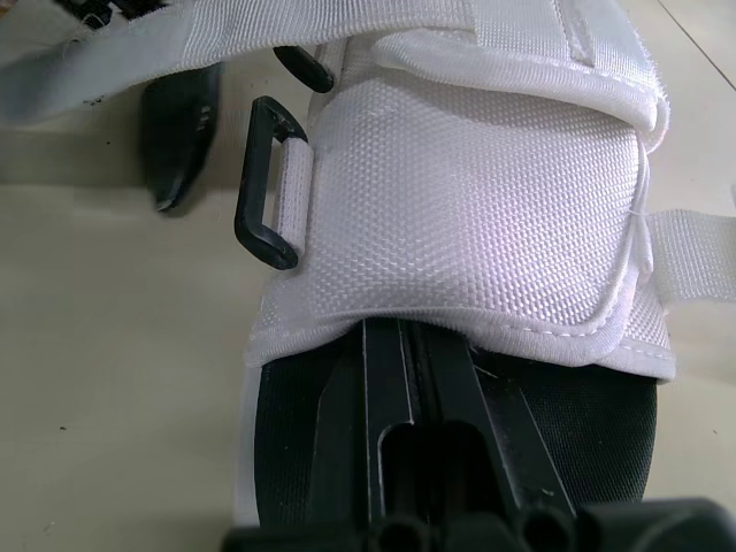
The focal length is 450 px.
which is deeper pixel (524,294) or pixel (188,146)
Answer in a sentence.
Pixel (188,146), it's more distant.
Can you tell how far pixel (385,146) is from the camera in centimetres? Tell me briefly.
Roughly 8.7 cm.
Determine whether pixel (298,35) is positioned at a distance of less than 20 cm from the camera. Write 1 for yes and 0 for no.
1
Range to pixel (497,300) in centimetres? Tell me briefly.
Approximately 7.3 cm.
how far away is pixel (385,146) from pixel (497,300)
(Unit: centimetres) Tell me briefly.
Close to 3.7 cm.
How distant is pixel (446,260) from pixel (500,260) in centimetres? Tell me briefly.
Close to 1.0 cm.
